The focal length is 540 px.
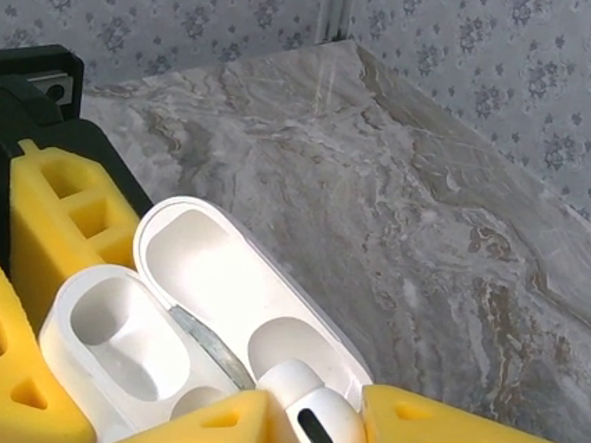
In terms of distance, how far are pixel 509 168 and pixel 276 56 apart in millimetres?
361

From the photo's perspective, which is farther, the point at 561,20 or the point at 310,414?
the point at 561,20

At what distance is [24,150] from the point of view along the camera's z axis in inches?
4.96

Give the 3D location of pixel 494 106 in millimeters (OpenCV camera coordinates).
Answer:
(256, -148, 683)

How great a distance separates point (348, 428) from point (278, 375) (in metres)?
0.015

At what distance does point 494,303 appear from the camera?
494 mm

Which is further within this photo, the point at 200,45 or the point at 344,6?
the point at 344,6

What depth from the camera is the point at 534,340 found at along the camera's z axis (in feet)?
1.534

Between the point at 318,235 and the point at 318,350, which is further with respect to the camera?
the point at 318,235

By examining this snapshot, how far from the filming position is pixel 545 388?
43.4 cm

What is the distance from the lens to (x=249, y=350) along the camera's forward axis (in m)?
0.102

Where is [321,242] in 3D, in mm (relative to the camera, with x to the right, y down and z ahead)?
(25, 20, 525)

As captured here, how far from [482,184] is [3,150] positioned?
22.52 inches

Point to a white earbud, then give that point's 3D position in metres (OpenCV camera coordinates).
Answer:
(314, 428), at (0.003, 0.032, 0.084)

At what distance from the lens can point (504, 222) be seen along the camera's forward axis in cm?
57.6

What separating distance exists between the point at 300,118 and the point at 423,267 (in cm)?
26.0

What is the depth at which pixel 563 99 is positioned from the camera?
0.599 m

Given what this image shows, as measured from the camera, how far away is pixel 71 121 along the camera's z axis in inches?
5.47
